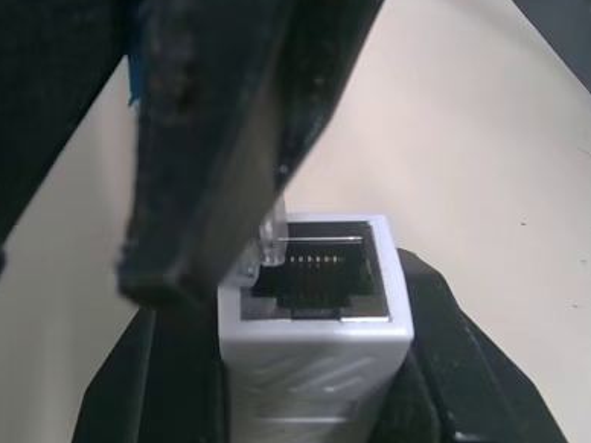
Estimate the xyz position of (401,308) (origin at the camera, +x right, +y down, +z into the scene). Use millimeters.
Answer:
(12, 10, 69)

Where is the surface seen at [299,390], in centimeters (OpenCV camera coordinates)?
(0.0, 2.0, 7.1)

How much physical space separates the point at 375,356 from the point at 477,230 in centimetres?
6.5

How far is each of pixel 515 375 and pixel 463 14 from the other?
151 mm

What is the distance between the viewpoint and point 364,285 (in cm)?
7.8

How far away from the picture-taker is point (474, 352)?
0.225ft

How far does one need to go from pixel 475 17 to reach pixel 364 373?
15.4 centimetres

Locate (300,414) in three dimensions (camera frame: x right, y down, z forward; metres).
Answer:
(0.001, 0.024, 0.075)

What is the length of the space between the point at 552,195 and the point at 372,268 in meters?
0.078

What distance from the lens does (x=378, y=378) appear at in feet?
0.230

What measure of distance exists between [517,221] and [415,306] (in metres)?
0.064

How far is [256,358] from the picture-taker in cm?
6.7

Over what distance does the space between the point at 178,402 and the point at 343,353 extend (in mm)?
19

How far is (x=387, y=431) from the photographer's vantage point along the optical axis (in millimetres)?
72

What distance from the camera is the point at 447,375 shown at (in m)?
0.064

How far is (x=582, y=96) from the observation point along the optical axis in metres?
0.167

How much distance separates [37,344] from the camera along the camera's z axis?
0.095m

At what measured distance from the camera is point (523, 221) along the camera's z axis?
5.06 inches
